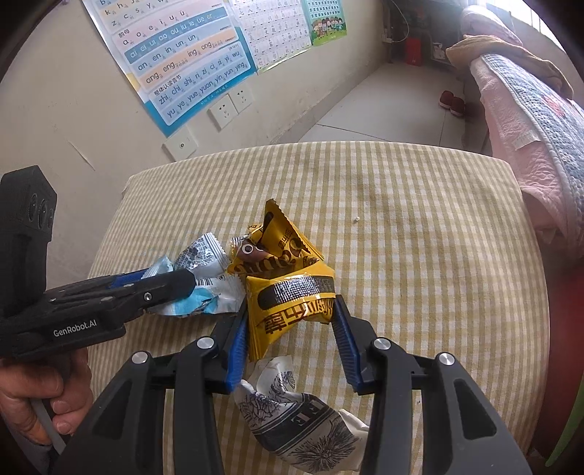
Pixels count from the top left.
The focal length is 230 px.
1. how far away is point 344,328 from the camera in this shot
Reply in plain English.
The depth is 0.089 metres.
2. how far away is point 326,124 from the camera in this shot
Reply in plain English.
The depth is 0.970 metres.
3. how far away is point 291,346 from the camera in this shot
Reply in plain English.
The depth is 0.135 metres.
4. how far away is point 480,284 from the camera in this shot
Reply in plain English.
The depth is 0.117 metres.
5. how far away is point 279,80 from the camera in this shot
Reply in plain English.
The depth is 0.687 metres.
